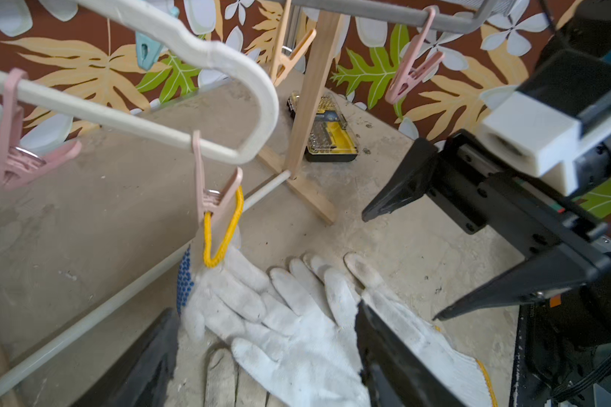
- Using column numbers that increase to the right, is the column of the glove at (296, 353) the smaller number compared with the white rod at (9, 379)?
- No
- Should someone who says the white rod at (9, 379) appears left of the gripper in the wrist camera view be corrected?
- No
